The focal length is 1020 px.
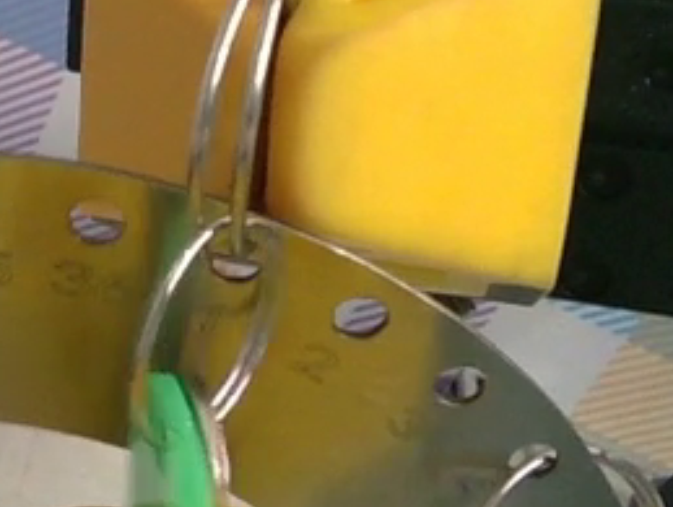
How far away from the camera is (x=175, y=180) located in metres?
0.09

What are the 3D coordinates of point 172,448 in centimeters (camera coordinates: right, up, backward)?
(-1.2, -1.4, -7.4)

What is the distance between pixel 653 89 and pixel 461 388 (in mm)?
65

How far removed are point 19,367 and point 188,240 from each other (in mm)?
23

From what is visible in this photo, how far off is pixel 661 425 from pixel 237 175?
30.07 inches

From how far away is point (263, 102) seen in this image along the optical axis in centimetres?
7.9

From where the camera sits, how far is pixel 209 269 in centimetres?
9.3

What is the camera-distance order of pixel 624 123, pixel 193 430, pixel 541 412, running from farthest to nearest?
pixel 624 123
pixel 541 412
pixel 193 430

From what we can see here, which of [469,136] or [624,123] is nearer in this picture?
[469,136]

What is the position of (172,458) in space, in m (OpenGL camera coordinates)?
(-0.012, -0.015, -0.073)

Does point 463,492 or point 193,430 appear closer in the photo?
point 193,430

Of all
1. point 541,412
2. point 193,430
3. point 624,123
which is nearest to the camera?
point 193,430

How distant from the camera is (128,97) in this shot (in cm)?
9.3

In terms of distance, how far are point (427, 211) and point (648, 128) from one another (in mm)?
76

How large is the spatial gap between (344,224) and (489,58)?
1.9 cm

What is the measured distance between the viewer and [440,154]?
0.283ft

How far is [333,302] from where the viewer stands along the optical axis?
0.10m

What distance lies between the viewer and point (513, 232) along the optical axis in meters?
0.10

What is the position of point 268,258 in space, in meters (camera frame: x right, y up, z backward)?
(-0.006, 0.000, -0.093)

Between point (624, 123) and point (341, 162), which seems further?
point (624, 123)

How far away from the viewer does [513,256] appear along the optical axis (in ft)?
0.31

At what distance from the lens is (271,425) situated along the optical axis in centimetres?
10.6
